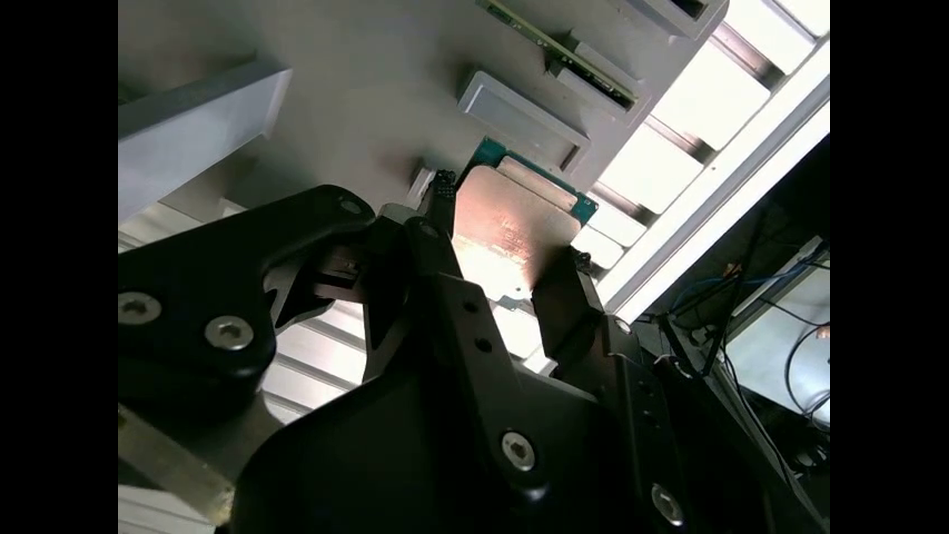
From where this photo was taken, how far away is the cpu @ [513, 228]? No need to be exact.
14 cm.
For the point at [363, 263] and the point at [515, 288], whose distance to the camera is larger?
The point at [515, 288].
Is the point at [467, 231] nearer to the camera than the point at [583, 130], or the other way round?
The point at [467, 231].
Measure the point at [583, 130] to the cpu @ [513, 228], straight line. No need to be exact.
8 cm.
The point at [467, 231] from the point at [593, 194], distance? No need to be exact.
10 cm.
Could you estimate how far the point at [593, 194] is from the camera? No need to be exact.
22 cm.
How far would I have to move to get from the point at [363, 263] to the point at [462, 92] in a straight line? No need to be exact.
11 cm.
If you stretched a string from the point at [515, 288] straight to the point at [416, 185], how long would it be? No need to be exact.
7 cm.
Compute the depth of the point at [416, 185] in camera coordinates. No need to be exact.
20 cm.
